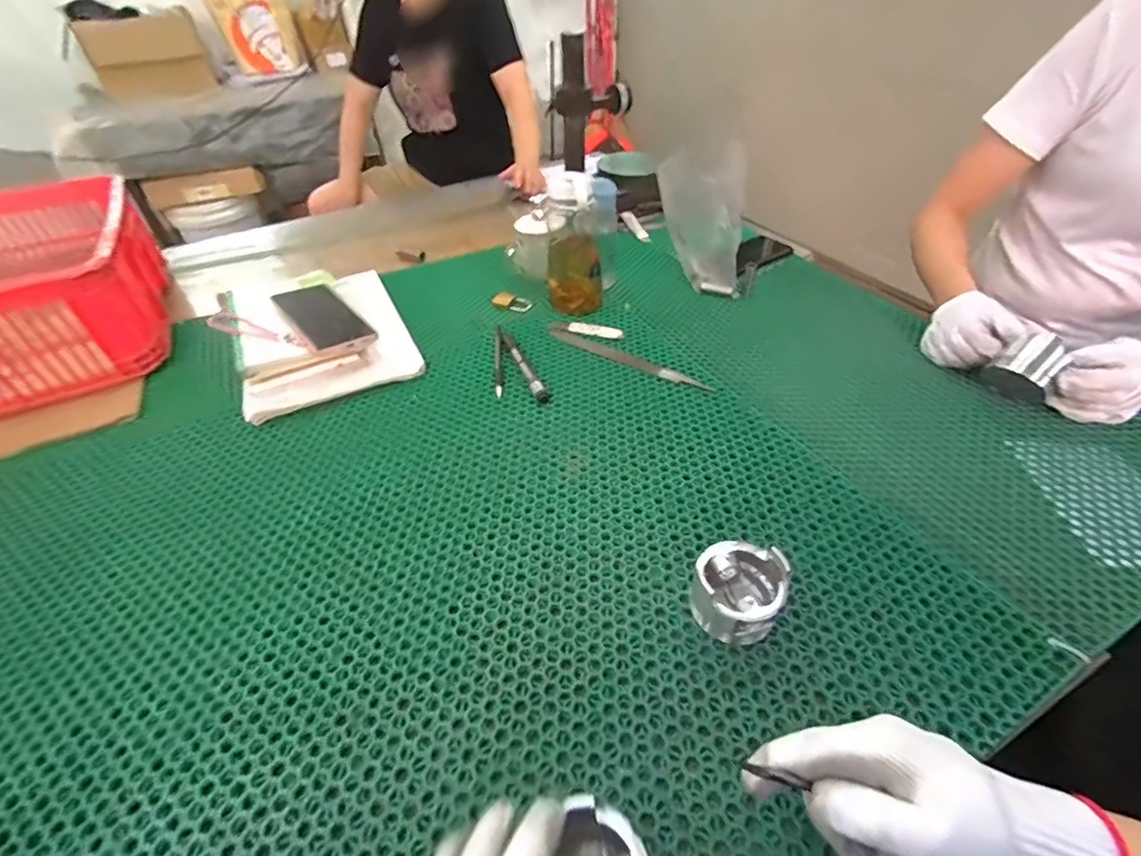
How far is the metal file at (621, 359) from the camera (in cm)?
65.3
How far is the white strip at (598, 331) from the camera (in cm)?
70.3
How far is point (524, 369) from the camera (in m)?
0.624
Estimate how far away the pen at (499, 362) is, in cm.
65.9
